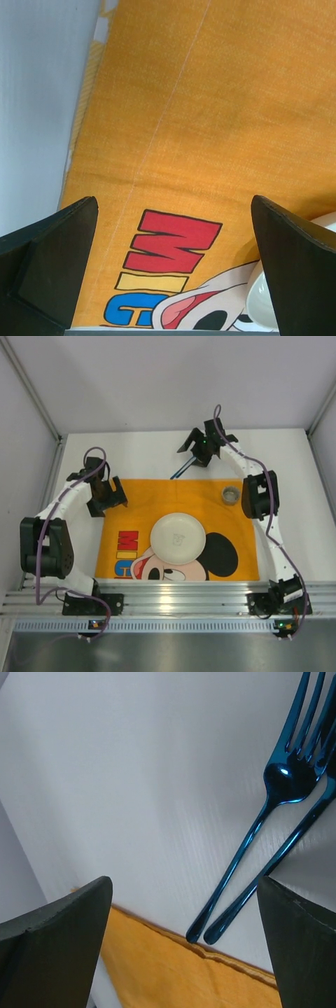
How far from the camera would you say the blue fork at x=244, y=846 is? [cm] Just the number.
15.4
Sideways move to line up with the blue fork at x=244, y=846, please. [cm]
right by 3.4
